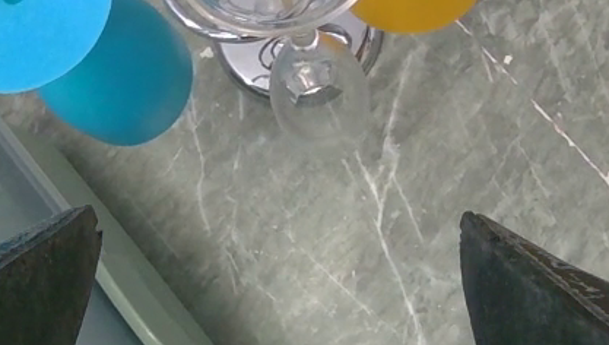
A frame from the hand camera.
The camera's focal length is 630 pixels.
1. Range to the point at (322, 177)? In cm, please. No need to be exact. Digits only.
54
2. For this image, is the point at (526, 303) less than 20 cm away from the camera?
yes
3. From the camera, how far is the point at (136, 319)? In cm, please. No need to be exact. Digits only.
41
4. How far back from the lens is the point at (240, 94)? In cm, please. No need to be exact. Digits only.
56
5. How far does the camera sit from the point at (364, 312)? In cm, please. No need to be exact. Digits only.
52
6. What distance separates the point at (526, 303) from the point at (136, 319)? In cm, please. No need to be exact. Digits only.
34
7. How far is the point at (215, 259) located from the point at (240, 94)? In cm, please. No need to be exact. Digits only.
15
